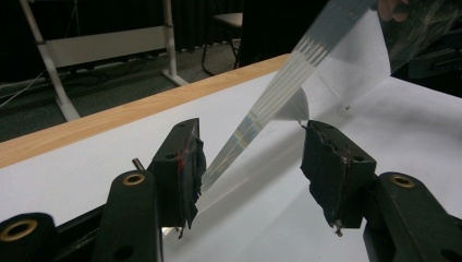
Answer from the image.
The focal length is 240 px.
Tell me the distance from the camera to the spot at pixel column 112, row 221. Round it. 5 centimeters
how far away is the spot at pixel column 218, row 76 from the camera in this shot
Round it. 50 centimeters
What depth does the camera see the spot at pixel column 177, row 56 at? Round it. 235 centimeters
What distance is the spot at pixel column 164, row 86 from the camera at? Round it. 180 centimeters
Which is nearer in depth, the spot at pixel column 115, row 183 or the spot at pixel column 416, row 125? the spot at pixel column 115, row 183
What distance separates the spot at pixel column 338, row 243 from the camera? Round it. 19 centimeters
